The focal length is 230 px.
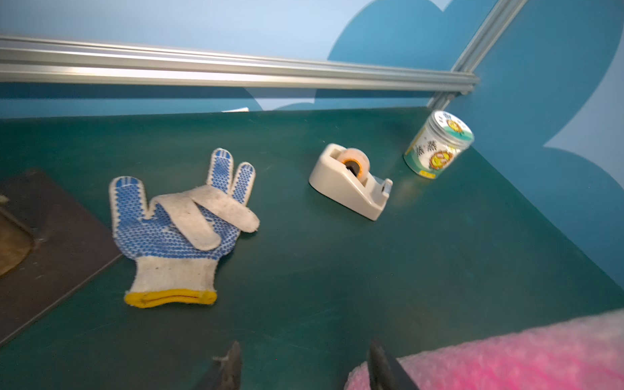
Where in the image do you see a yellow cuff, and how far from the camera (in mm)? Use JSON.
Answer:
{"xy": [170, 298], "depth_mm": 192}

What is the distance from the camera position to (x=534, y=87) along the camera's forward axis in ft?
1.59

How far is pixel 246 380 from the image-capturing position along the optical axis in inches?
7.18

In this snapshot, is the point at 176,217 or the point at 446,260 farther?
the point at 446,260

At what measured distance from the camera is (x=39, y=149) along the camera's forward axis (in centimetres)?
24.5

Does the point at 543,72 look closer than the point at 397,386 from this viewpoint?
No

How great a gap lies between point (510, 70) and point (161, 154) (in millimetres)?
706

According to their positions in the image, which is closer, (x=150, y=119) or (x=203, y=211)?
(x=203, y=211)

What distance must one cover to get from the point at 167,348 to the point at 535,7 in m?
0.79

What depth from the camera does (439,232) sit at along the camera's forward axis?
0.35 m

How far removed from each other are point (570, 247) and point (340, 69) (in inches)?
20.38

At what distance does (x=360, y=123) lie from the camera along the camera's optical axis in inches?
17.89

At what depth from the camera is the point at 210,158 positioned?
0.997ft

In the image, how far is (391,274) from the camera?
0.28 metres

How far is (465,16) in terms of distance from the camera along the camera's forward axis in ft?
1.66

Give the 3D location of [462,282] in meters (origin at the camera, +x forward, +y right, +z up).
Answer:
(0.304, 0.202, -0.111)

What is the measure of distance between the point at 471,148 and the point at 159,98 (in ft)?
2.04

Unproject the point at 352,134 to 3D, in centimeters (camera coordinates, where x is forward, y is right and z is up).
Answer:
(42.6, 7.5, 10.4)
